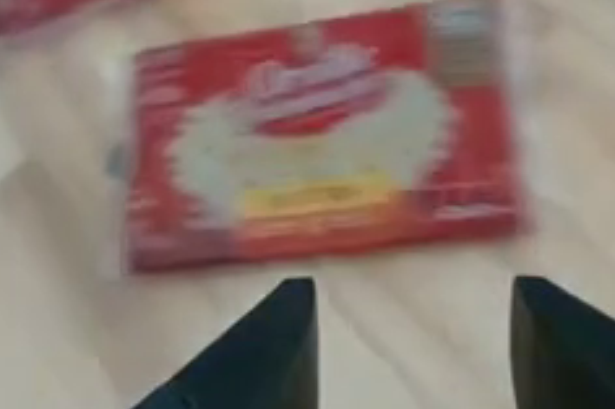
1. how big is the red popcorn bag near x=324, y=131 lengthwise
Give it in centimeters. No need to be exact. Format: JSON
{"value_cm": 16}
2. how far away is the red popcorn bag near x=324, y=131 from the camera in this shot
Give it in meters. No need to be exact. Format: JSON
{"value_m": 0.35}
